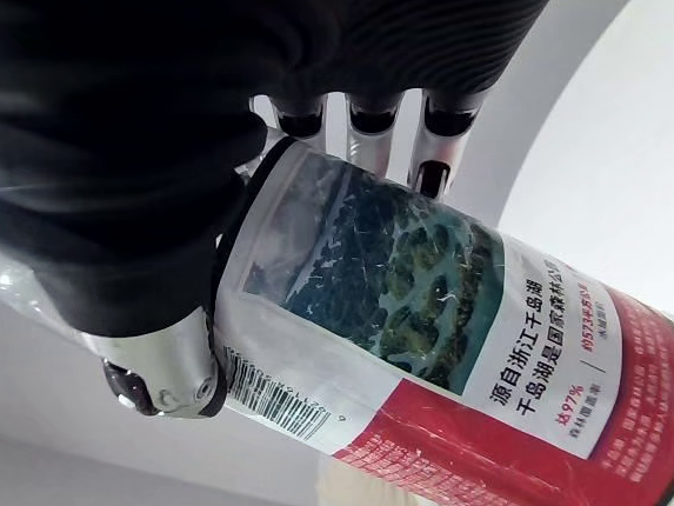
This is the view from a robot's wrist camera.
Please report the distance between the lens and the point at (434, 410). approximately 3.1 in
How far away does the point at (444, 383) sit from the point where this was shot? approximately 3.1 in
Quick one: depth of the point at (48, 259)? approximately 1.8 in
How far off is the point at (48, 259) from the point at (509, 325)? approximately 3.5 in
